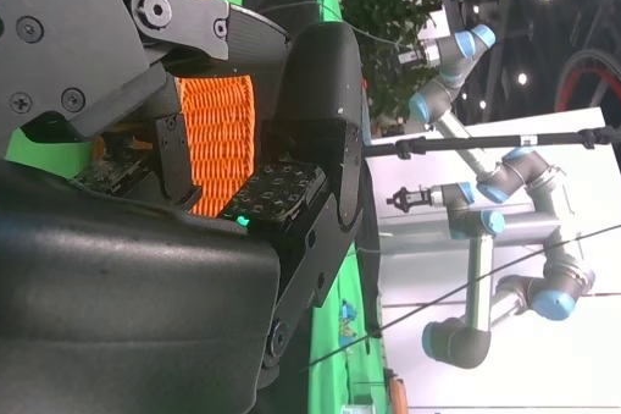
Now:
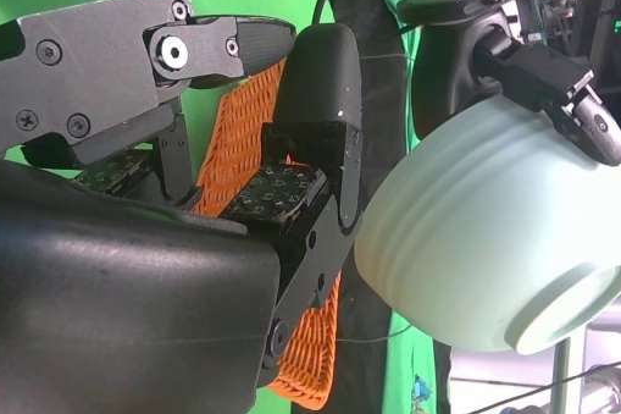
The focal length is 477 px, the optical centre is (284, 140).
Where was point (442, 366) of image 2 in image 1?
[369, 292]
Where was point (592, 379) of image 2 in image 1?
[501, 288]
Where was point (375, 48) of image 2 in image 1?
out of view
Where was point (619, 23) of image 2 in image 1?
out of view
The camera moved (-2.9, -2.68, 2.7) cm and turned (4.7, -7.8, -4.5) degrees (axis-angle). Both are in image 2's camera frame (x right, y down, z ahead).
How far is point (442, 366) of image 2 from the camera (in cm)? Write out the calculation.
Match in image 1: (369, 292)
Lens distortion: small
With the camera's turn undone = (369, 292) rotated by (-4.7, 7.8, 4.5) degrees = (427, 352)
Parallax in x = 427 - 442 = -15 px
Pixels from centre = 427 - 284 = 143 px
Depth = (focal length * move right - pixels from centre * move ahead) / parallax = (477 * (-2.9) - 143 * 2.7) / (-15) = (-1383.3 - 386.1) / (-15) = -1769.4 / (-15) = 118.0 cm
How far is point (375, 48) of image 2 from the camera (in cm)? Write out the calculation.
Match in image 1: out of view, so can't triangulate
Depth: about 120.2 cm
